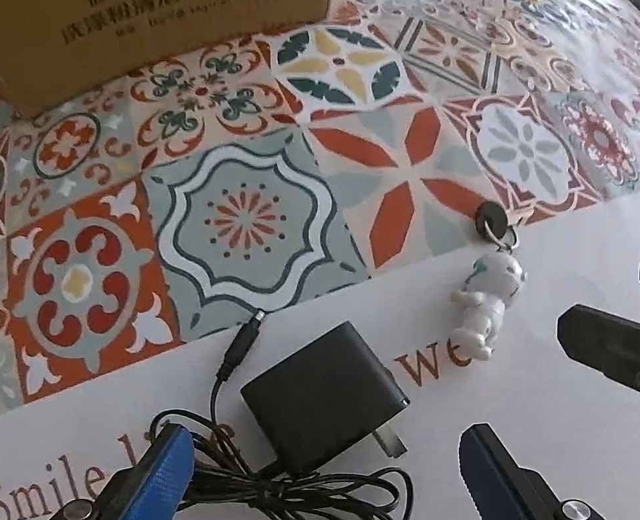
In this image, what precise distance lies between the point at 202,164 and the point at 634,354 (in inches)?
8.21

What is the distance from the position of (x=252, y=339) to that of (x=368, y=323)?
5.3 cm

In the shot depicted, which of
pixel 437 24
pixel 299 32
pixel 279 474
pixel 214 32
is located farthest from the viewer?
pixel 437 24

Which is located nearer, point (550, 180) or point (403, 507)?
point (403, 507)

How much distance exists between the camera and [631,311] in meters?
0.199

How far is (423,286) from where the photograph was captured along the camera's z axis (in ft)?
0.628

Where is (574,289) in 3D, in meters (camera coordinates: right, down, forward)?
(0.144, 0.012, 0.199)

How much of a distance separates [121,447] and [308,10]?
29.3cm

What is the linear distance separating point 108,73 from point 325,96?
146 millimetres

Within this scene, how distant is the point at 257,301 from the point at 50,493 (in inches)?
5.50

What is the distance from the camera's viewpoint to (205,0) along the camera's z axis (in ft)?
0.698

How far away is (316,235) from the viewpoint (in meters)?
0.197

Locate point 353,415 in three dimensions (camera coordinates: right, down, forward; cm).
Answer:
(1.2, 5.6, 14.0)

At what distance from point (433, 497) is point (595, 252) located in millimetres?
176

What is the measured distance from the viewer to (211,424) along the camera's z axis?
150 mm

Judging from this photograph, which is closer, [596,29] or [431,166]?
[431,166]

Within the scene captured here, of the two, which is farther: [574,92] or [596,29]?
[596,29]

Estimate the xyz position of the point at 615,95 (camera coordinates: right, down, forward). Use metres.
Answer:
(0.274, -0.169, 0.288)

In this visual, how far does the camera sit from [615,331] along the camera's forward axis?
0.094 meters

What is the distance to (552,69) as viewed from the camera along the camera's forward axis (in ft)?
0.927

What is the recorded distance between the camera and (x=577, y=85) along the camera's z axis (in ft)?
0.918

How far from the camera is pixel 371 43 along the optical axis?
0.263m

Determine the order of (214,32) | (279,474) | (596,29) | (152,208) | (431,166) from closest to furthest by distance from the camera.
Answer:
1. (279,474)
2. (152,208)
3. (431,166)
4. (214,32)
5. (596,29)
